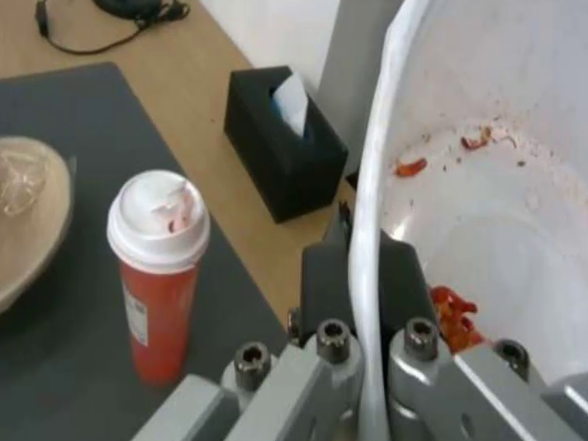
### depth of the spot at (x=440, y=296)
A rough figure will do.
~18 cm.

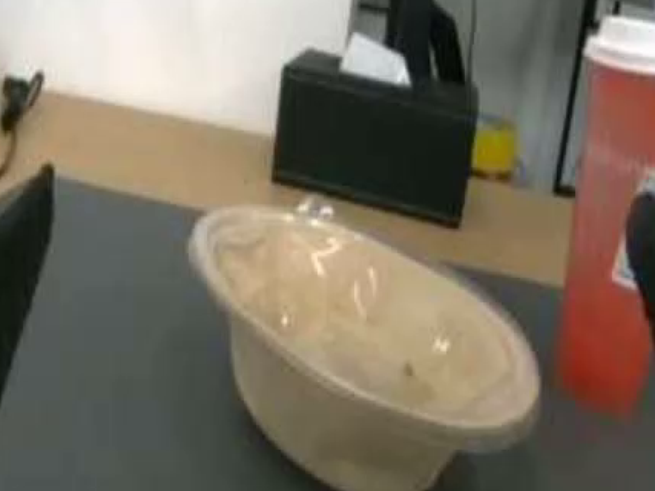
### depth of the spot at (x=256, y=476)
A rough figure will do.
~39 cm.

